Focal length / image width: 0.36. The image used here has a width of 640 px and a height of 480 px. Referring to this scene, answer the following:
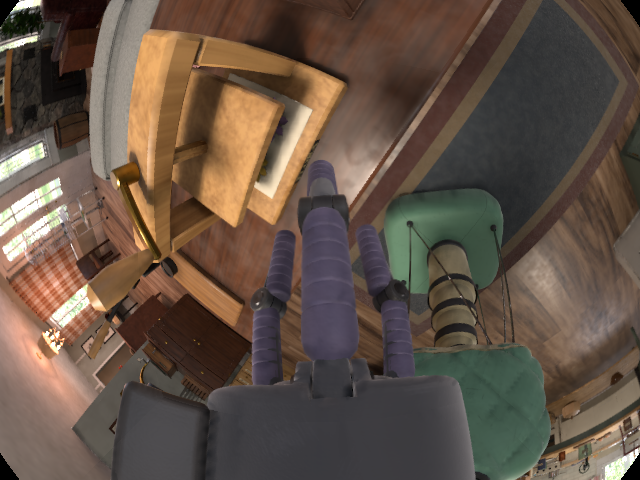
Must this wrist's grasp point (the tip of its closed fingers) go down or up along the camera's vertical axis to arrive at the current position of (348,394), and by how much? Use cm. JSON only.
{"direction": "down", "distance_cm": 3.8}

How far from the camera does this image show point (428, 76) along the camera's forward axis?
0.564 ft

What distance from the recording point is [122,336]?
2.05 meters

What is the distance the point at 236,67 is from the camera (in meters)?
0.13

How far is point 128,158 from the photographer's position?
0.12m

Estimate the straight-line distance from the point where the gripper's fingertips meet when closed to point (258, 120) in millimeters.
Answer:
101

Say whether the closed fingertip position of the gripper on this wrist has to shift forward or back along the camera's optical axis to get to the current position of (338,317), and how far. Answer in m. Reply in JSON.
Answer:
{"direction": "back", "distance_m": 0.084}

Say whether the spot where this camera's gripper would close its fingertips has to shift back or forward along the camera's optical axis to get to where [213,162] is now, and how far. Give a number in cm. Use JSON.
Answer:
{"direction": "forward", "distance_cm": 6.0}

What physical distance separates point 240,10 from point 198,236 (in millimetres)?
403

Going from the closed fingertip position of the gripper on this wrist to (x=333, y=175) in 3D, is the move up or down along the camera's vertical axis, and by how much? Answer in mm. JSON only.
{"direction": "up", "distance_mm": 23}

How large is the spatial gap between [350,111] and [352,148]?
0.137 ft

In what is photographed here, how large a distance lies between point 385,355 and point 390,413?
63 millimetres

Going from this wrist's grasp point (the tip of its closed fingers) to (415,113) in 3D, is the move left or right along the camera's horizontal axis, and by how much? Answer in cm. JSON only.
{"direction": "right", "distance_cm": 9.5}

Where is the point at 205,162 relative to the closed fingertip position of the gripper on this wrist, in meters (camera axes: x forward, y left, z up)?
(0.063, 0.113, 0.067)

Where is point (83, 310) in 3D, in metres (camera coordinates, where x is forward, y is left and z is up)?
(2.880, 4.981, -1.485)

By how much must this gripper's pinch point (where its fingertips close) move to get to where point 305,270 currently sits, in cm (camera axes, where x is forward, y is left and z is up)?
(-7.4, 0.7, -1.5)

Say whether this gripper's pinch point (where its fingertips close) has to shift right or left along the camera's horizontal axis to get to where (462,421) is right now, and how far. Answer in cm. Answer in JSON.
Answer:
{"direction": "right", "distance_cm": 3.1}

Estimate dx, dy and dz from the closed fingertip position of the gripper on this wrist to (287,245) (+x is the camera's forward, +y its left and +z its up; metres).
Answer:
(0.005, 0.022, -0.010)

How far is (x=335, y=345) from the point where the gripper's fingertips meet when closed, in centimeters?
9.2

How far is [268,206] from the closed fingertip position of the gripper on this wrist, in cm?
17.6
